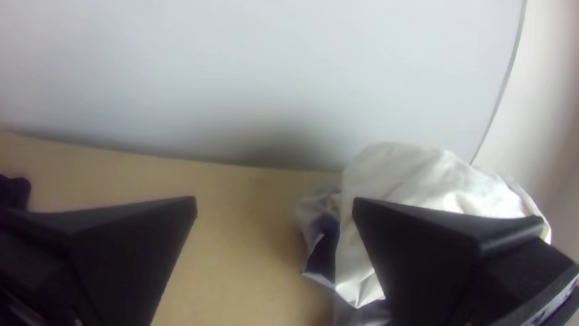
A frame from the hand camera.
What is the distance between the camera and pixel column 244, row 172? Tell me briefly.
Around 0.461 meters.
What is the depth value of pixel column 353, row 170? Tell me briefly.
Somewhere near 0.299 meters.
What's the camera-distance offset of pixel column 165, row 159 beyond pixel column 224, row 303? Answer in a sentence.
The gap is 0.189 meters.
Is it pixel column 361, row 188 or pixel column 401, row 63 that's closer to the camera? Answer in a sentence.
That would be pixel column 361, row 188.
